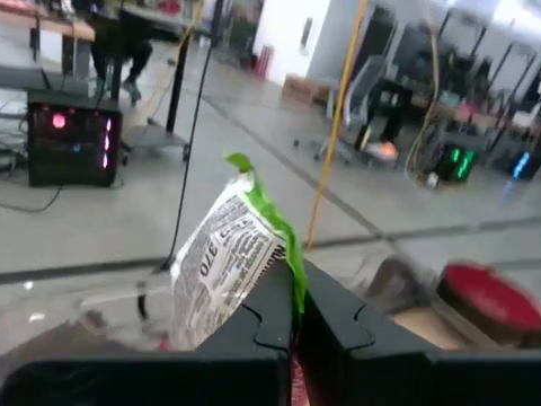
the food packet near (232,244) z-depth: 11 centimetres
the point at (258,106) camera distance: 514 centimetres
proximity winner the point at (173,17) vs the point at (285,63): The point at (173,17)
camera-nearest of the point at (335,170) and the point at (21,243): The point at (21,243)
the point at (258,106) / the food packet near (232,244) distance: 521 centimetres
